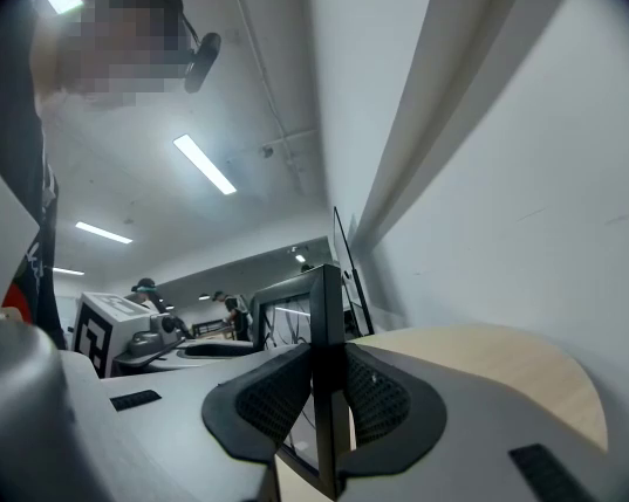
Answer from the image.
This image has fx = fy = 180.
Say the depth of pixel (257,336).
0.16 m
Say the depth of pixel (205,115).
1.53 m
Say the depth of pixel (469,199).
0.44 m
Say the depth of pixel (207,343).
0.17 m
Say the depth of pixel (373,248).
1.68 m
Say the depth of pixel (282,179).
2.85 m
Pixel (257,336) from pixel (469,199), distance?
0.66 m
what is distance of pixel (316,204) to the camera
3.38 m
